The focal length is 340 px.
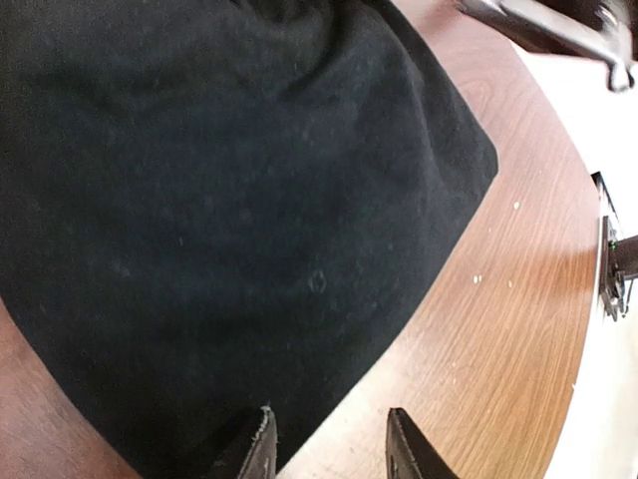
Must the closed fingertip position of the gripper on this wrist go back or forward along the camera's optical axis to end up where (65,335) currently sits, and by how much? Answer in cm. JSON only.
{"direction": "back", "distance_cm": 1.9}

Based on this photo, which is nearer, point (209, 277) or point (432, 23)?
point (209, 277)

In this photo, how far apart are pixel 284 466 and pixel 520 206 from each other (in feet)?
0.86

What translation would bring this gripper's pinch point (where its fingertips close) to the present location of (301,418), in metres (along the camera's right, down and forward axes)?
(-0.010, 0.007, 0.016)

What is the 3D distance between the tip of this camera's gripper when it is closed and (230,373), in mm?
36

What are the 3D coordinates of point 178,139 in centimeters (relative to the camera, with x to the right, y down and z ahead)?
(-5.2, -3.8, 10.5)

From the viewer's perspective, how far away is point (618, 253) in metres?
0.36

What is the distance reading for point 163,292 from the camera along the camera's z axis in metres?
0.09

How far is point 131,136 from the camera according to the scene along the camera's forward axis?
9.7 centimetres

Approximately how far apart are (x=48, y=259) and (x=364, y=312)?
0.361 feet

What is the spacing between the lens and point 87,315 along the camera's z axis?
0.08 meters

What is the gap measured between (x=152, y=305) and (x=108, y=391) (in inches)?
1.19

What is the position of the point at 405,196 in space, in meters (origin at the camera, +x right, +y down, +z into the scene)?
(0.035, -0.024, 0.147)

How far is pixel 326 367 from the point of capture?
117mm

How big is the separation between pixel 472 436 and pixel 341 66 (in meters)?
0.21

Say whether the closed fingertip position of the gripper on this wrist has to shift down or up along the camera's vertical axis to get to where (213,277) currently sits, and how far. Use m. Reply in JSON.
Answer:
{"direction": "up", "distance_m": 0.044}

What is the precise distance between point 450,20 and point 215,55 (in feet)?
1.09

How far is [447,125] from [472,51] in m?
0.21

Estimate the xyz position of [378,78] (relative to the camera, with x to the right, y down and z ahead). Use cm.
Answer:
(2.7, -9.2, 16.3)

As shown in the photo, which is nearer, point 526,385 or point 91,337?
point 91,337

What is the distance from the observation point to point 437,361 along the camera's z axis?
0.16 meters

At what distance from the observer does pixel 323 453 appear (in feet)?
0.39

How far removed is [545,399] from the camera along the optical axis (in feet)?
0.69

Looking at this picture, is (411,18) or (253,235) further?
(411,18)

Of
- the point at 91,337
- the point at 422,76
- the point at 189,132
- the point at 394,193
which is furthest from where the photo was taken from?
the point at 422,76

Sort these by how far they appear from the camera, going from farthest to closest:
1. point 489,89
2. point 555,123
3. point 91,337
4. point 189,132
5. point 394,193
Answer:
1. point 555,123
2. point 489,89
3. point 394,193
4. point 189,132
5. point 91,337

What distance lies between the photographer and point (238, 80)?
12.2 cm
